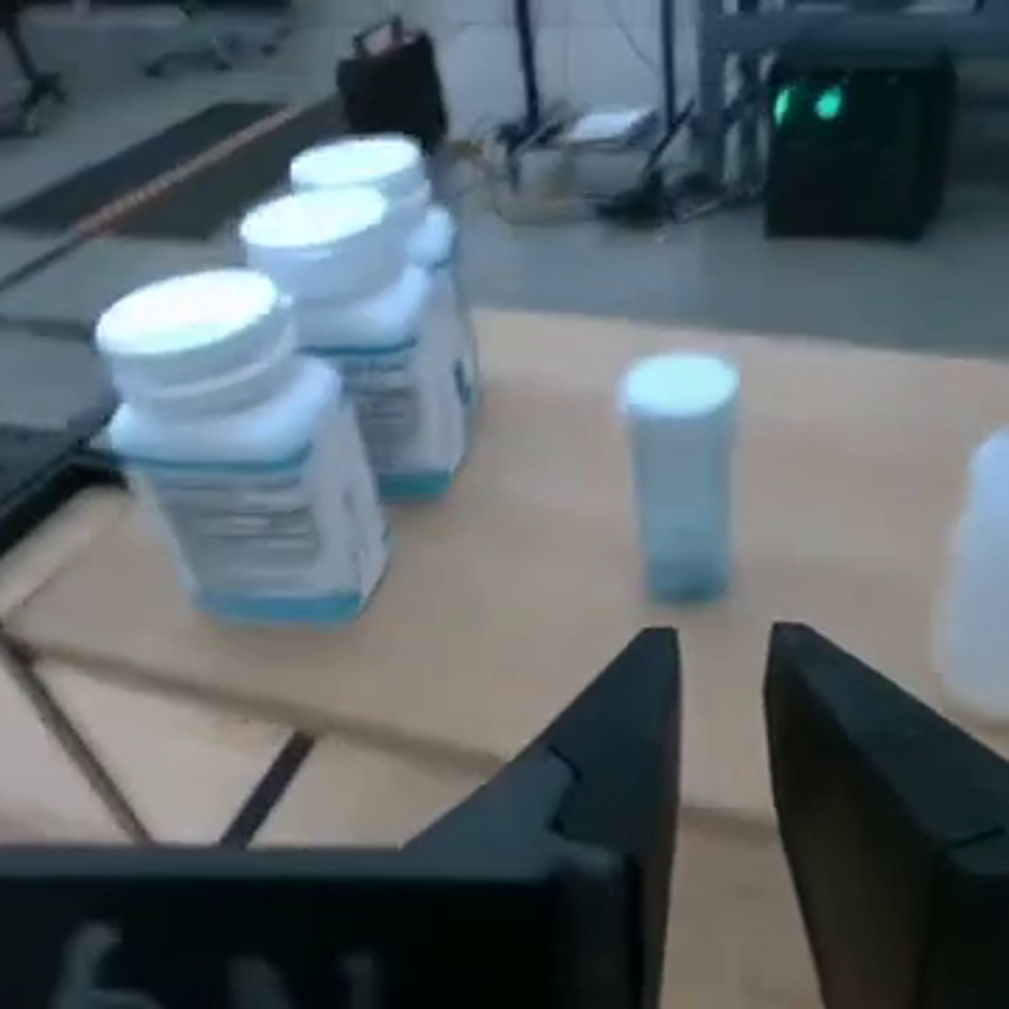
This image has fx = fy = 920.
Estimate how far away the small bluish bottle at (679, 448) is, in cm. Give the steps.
Real size: about 6.3 cm
Edges: (679, 354), (679, 601)
Apparent size = 601 - 354 = 247 px
Depth = focal length * real size / apparent size = 920 * 6.3 / 247 = 23.5 cm
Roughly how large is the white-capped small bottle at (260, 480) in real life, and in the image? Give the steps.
Real size: about 9.6 cm
Edges: (155, 283), (338, 624)
Apparent size = sqrt((338 - 155)^2 + (624 - 283)^2) = 387 px
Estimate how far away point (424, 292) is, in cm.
26.5
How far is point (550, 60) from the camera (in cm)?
301.5
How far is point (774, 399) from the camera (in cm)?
32.1
